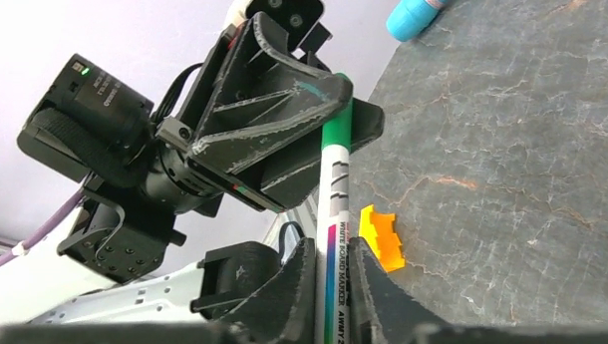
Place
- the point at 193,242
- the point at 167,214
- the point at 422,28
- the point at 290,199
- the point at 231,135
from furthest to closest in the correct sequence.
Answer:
the point at 193,242 > the point at 422,28 > the point at 167,214 > the point at 290,199 > the point at 231,135

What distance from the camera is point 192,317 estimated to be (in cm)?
38.9

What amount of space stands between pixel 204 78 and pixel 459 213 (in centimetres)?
24.0

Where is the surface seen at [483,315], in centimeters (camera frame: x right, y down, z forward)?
(13.1, 10.5, 29.8)

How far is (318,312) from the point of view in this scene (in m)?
0.110

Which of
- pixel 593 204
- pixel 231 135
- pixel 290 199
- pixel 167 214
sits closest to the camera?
pixel 231 135

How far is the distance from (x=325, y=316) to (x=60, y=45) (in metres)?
0.607

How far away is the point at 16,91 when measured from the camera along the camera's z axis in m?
0.596

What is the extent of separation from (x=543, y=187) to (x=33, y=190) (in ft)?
2.193

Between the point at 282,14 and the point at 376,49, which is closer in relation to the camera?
the point at 282,14

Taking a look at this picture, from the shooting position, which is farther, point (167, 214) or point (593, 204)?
point (167, 214)

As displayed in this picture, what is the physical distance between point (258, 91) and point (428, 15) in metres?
0.365

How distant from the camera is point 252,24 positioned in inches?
9.87

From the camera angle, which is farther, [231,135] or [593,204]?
[593,204]

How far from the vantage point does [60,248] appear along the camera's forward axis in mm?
335

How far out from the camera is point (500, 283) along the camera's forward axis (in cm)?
29.6

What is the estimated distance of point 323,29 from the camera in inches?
11.98

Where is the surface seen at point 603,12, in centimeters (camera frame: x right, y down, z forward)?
(22.3, -11.9, 30.8)

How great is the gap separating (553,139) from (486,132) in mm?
72

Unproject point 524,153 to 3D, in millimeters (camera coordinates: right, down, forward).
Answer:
(172, -15, 324)

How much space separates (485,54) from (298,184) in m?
0.299

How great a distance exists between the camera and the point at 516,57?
0.374m

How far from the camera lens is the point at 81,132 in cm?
25.9
